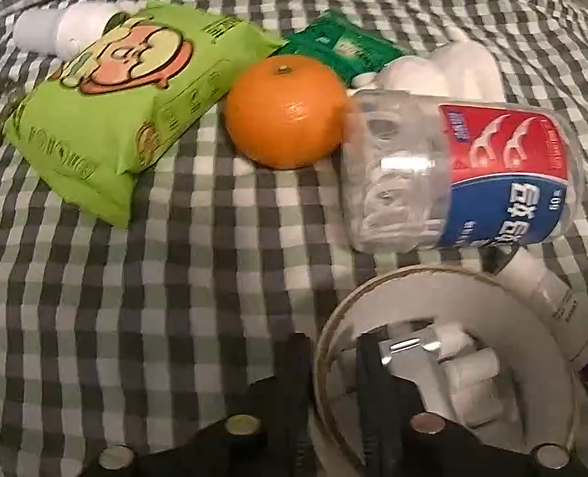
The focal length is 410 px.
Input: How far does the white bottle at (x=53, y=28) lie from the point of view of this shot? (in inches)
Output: Roughly 8.0 inches.
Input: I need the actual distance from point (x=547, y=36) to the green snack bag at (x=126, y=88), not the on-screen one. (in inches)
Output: ~11.8 inches
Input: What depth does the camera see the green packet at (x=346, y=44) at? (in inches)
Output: Maybe 8.3 inches.
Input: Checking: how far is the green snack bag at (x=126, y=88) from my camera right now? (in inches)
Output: About 6.4 inches from the camera.
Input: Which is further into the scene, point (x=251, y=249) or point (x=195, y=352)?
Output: Point (x=251, y=249) is further away.
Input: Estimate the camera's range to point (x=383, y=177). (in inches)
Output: Estimated at 5.1 inches.
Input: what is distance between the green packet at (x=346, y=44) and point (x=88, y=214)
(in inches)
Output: Just about 6.3 inches.
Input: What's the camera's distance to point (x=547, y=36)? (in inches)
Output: Maybe 9.8 inches.
